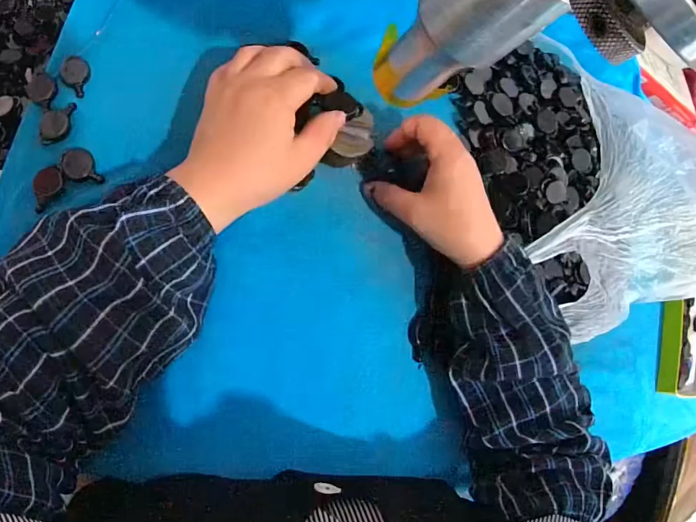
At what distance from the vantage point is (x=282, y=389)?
0.31 m

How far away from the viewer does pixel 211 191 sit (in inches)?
9.76

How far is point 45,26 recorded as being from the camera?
1.089 feet

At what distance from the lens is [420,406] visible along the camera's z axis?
34.4cm

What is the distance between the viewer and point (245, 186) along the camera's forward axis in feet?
0.84

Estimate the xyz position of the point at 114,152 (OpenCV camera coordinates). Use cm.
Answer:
(-16.9, -8.1, 28.6)

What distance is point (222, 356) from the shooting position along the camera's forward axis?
291 mm

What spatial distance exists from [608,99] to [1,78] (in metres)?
0.61

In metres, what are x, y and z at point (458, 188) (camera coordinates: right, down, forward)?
(0.081, -0.051, 0.310)

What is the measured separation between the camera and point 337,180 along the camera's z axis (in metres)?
0.35

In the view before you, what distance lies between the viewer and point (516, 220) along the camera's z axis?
0.39 metres

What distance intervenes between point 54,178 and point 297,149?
175 millimetres

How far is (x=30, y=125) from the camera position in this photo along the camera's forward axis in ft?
0.86

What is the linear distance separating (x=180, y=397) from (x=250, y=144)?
0.567 ft

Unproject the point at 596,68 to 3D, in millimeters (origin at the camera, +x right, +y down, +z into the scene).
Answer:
(375, -261, 519)

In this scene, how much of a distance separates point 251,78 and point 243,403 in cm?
22.1
